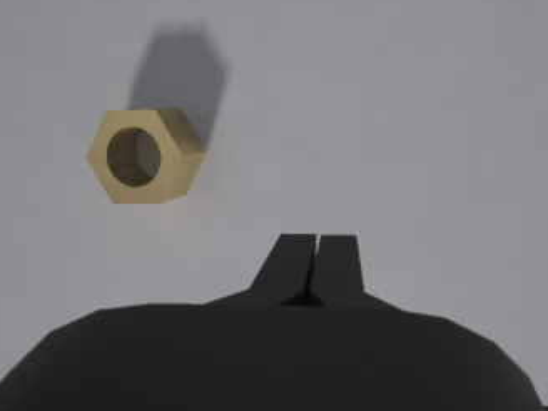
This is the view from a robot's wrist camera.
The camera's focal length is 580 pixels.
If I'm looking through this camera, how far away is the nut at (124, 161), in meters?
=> Approximately 0.267 m.
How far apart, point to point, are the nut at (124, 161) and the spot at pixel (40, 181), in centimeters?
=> Straight line: 5.3 cm.
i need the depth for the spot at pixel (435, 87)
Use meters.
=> That's 0.221 m.
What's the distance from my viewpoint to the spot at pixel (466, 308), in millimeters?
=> 234 mm from the camera.
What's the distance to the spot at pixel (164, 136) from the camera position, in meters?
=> Its depth is about 0.245 m.
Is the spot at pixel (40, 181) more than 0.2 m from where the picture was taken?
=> yep
